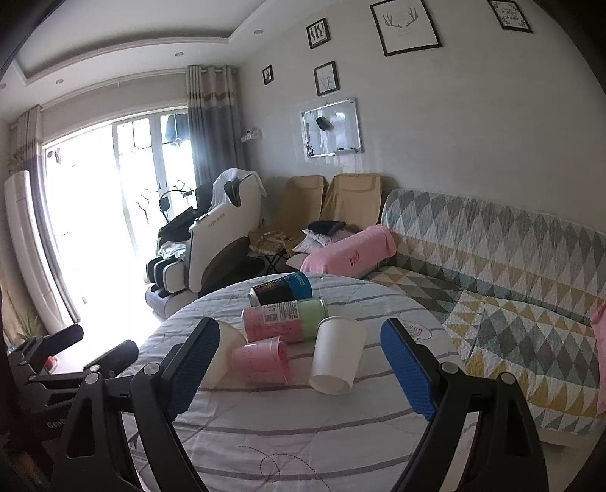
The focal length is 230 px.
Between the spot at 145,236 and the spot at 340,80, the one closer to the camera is the spot at 340,80.
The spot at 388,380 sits 0.25 m from the camera.
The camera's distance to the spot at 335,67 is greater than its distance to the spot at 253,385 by 1.05 m.
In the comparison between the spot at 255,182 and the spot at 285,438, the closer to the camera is the spot at 285,438.
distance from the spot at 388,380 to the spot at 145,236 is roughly 2.81 m
